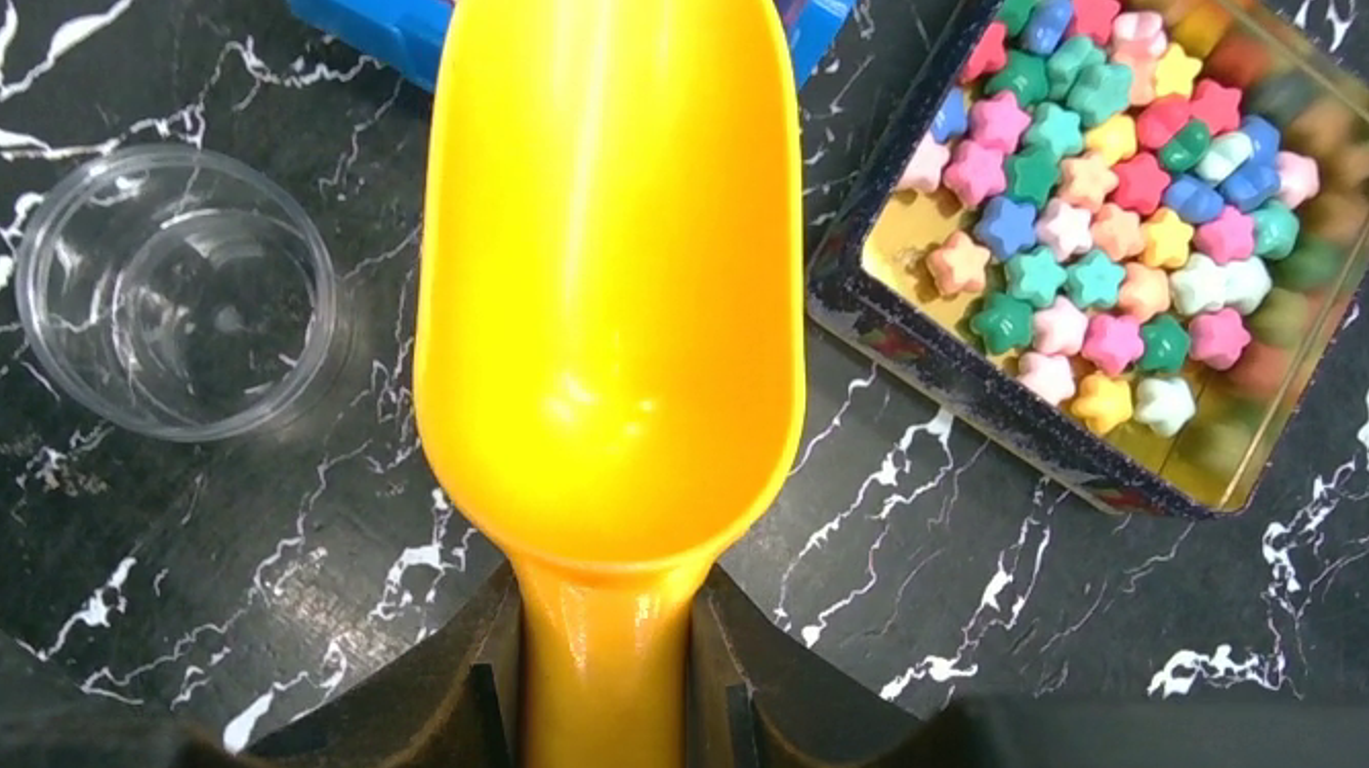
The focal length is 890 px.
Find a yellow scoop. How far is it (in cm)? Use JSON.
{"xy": [613, 271], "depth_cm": 14.5}
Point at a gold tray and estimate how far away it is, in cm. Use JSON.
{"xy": [980, 406], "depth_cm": 32.6}
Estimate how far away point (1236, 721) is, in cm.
3.3
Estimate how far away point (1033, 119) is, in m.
0.341
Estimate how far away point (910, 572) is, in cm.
34.8
